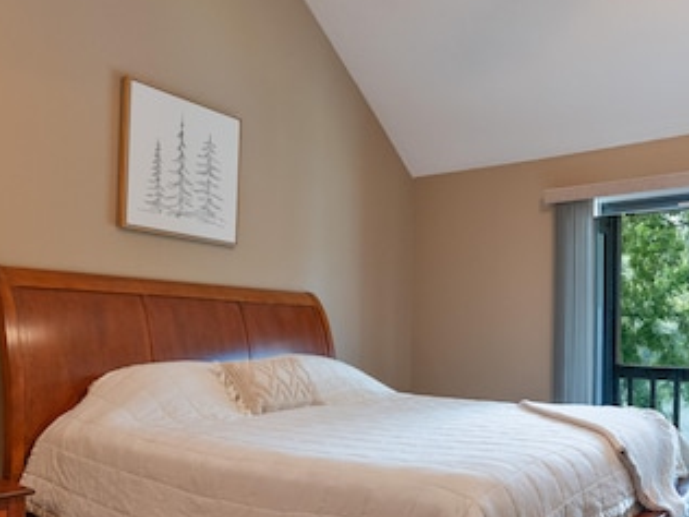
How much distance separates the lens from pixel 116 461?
2.21 metres

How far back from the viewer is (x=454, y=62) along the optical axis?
445 cm

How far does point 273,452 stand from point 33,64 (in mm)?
2122

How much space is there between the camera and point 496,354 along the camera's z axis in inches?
188

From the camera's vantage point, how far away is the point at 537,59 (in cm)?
419

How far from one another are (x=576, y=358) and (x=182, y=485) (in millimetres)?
3153

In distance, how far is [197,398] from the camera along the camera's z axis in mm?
2716

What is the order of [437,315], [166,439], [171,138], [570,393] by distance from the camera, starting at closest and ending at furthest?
[166,439], [171,138], [570,393], [437,315]

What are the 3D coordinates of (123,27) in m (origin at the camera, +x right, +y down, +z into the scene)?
(-1.07, -1.10, 3.36)

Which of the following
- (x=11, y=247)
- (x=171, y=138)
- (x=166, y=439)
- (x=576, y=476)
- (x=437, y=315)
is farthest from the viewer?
(x=437, y=315)

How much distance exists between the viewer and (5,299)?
266 cm

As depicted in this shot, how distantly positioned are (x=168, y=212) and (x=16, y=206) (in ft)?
2.45

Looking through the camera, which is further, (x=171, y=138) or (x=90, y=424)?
(x=171, y=138)

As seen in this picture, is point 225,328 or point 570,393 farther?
point 570,393

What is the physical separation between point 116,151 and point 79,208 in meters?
0.35

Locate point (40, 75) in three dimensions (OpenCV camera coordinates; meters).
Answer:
(-1.32, -0.78, 3.02)

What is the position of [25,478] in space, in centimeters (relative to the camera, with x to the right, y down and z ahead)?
(-123, 85, 250)

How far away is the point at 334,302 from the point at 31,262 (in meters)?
2.07

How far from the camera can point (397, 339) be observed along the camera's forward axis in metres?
5.12

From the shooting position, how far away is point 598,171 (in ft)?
14.6

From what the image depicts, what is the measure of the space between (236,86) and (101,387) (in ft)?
6.50

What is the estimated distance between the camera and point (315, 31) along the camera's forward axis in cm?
459

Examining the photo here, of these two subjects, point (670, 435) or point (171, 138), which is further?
point (171, 138)
